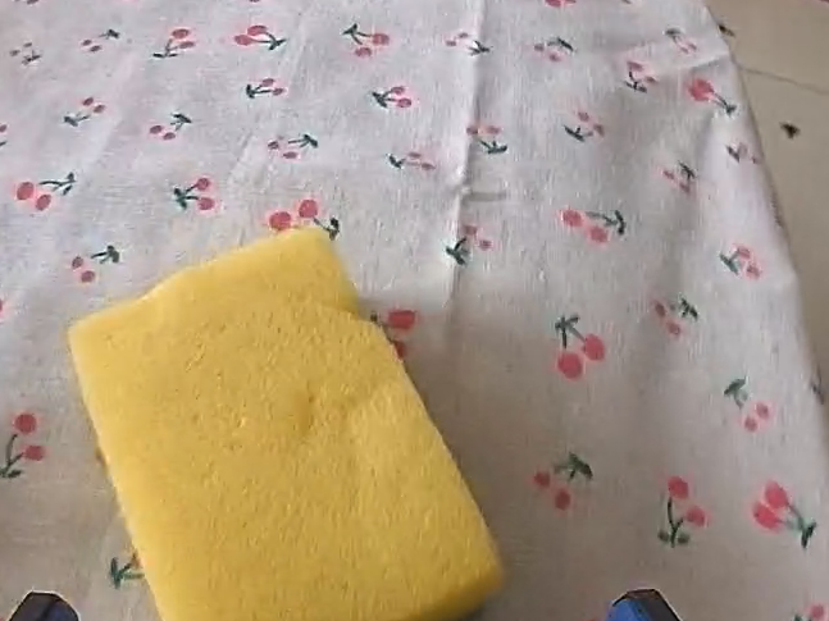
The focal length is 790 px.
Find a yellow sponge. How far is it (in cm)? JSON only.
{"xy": [308, 530], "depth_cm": 13.6}
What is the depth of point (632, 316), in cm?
19.2
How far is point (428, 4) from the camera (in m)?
0.249
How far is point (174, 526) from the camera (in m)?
0.138
